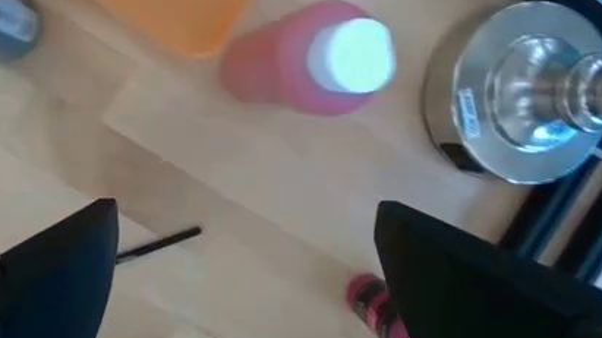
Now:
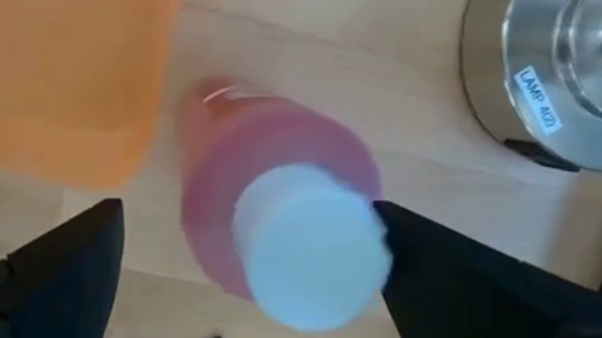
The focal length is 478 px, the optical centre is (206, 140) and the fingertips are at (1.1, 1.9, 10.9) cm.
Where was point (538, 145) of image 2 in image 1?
[462, 147]
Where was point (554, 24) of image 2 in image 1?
[487, 72]
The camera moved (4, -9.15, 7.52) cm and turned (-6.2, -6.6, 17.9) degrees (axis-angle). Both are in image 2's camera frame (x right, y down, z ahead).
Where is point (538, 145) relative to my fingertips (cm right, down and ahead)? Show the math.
Same point in image 1: (462, 147)
Lens distortion: small
Without the rotation = (462, 147) rotated by (6.2, 6.6, -17.9) degrees = (521, -1)
Shift in y = -1 - 145 = -146 px
Pixels from centre = -1 - 140 = -141 px
Depth = (focal length * move down - pixels from centre * move ahead) / shift = (478 * (-9.15) - (-141) * 7.52) / (-146) = (-4373.7 - (-1060.32)) / (-146) = -3313.38 / (-146) = 22.7 cm
Right of the camera = (x - centre x) * depth / focal length = (538 - 206) * 22.7 / 478 = 15.8 cm
Down from the camera = (y - centre y) * depth / focal length = (145 - 140) * 22.7 / 478 = 0.2 cm
From the fingertips = (right, down, depth) - fingertips = (15.8, 0.2, 22.7) - (1.1, 1.9, 10.9) = (14.7, -1.7, 11.8) cm
Between the fingers? no
